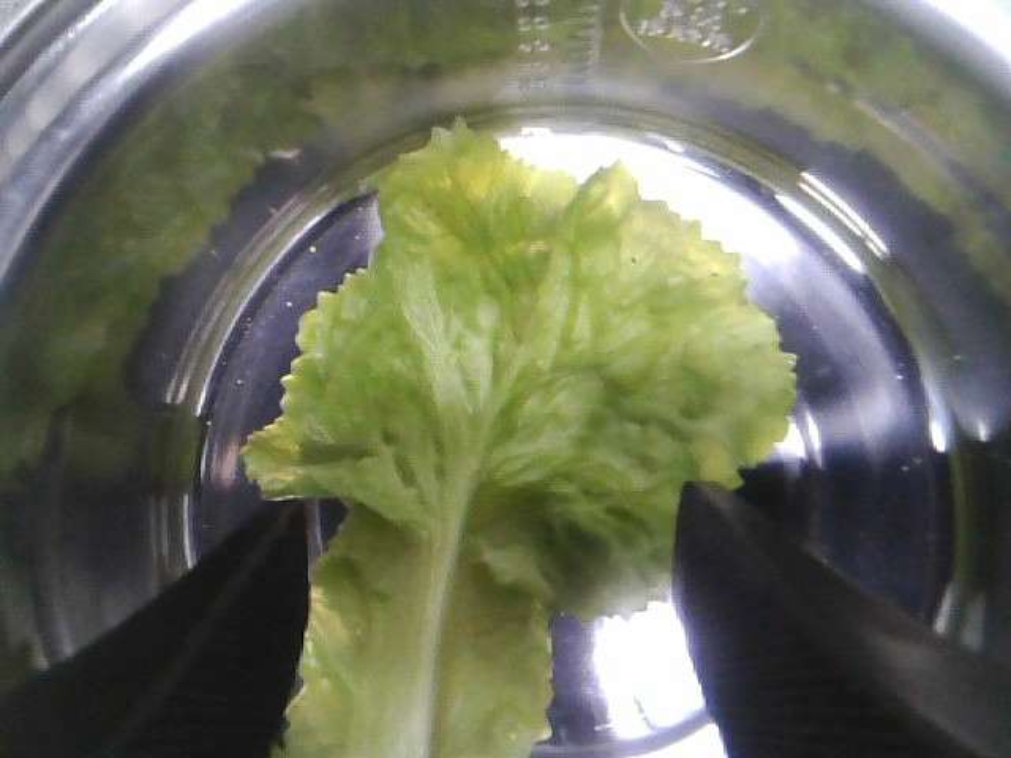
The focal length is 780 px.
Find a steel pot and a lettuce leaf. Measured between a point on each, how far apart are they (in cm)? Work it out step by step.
Steel pot: at (948, 237), depth ≈ 13.7 cm
Lettuce leaf: at (522, 363), depth ≈ 13.1 cm
Offset in the image plane ≈ 7.8 cm
Depth offset = 13.7 - 13.1 = 0.6 cm
Total distance = √(offset in the image plane² + depth offset²) = √(7.8² + 0.6²) = 7.8 cm
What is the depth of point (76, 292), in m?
0.141
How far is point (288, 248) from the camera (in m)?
0.202
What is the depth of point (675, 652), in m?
0.213
